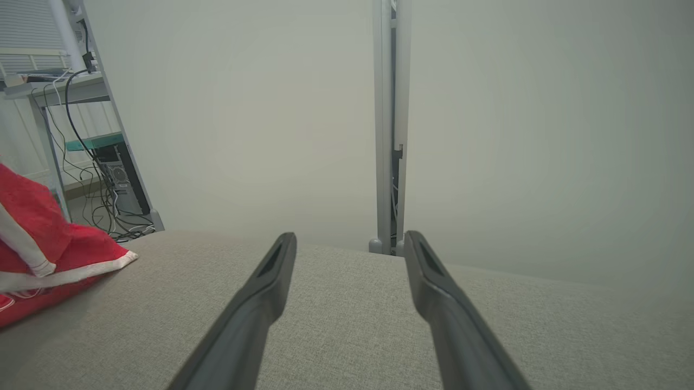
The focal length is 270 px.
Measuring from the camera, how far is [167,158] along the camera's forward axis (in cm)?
95.0

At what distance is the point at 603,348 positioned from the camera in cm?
25.7

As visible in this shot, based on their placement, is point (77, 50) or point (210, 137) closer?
point (210, 137)

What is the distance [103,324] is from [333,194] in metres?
0.536

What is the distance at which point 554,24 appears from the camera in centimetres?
43.9

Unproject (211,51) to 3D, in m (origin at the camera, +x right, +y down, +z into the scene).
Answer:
(-0.359, -0.441, 0.708)

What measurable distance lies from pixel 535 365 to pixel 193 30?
0.980 meters

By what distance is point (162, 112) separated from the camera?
34.16 inches

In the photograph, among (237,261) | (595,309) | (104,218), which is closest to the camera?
(595,309)

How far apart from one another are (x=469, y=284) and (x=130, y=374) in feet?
1.332

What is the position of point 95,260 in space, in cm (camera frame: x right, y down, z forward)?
(-40.3, 7.1, 42.0)

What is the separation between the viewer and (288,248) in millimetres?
97

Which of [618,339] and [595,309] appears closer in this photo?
[618,339]

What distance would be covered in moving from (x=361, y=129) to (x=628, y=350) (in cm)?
57.4

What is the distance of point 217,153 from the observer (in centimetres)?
84.5

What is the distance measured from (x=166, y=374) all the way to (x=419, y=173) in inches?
22.83

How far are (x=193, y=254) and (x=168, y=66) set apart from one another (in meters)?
0.646

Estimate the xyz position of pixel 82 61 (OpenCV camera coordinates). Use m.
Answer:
(-1.118, -0.655, 1.082)

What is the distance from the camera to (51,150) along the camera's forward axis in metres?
1.499

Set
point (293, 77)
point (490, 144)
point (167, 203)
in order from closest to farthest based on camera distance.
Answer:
1. point (490, 144)
2. point (293, 77)
3. point (167, 203)

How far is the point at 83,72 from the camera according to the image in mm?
1064

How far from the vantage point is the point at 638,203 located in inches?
19.11
